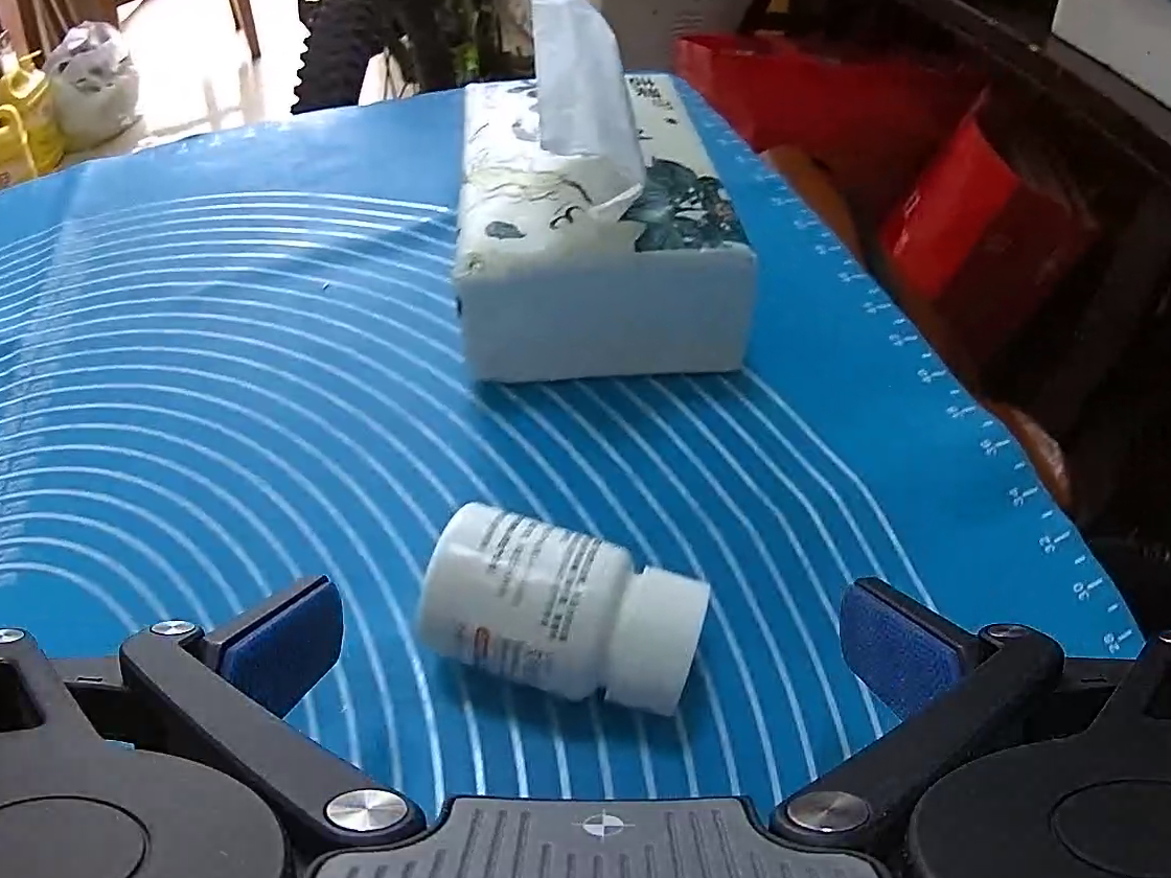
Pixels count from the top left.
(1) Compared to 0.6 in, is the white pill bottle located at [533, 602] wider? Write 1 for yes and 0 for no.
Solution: 1
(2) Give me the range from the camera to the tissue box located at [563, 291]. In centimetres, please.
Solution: Looks like 22.1 cm.
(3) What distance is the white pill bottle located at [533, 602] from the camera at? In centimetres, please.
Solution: Depth: 15.6 cm.
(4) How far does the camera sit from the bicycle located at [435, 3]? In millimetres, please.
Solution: About 647 mm.
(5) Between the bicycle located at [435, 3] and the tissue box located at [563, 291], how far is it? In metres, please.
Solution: I get 0.563 m.
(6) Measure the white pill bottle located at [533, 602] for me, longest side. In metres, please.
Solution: around 0.059 m
